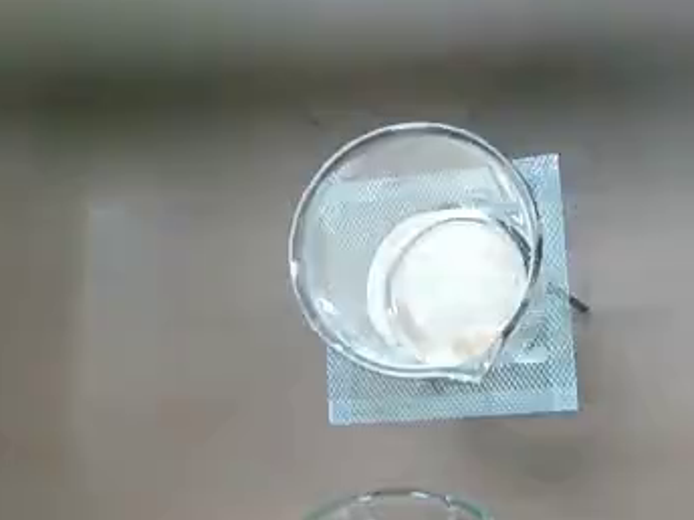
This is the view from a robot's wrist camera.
(1) Find the real distance, not the image one, between point (25, 1) and point (493, 244).
1: 46.0 cm
2: 477.2 cm
3: 218.8 cm
4: 100.3 cm
Solution: 1
(2) Which object lies further away from the lens, point (25, 1) or point (329, 99)?
1: point (25, 1)
2: point (329, 99)
Solution: 1
(3) Is the camera closer to point (368, 81) than to point (493, 244)?
1: Yes
2: No
Solution: 2
(4) Is point (523, 83) nearer to the point the photo was taken from than point (1, 154)?
1: Yes
2: No
Solution: 1
(5) Depth reading at point (273, 85)?
1: 83.7 cm
2: 40.7 cm
3: 28.4 cm
4: 58.4 cm
Solution: 4
